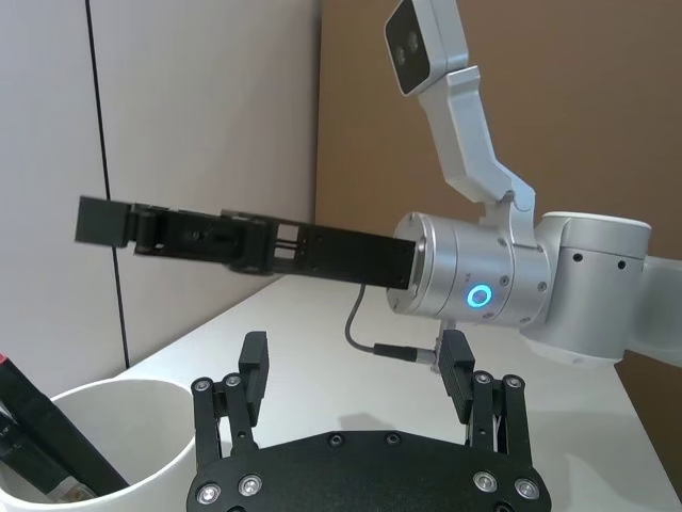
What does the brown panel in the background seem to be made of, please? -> Cardboard or wood
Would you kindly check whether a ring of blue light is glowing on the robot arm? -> Yes, it is
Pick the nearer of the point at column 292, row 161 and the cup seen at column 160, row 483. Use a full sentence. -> Of the point at column 292, row 161 and the cup seen at column 160, row 483, the camera is closer to the cup seen at column 160, row 483.
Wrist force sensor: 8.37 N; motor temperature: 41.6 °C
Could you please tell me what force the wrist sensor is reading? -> The wrist force sensor is reading 8.37 N.
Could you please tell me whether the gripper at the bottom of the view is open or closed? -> It is open
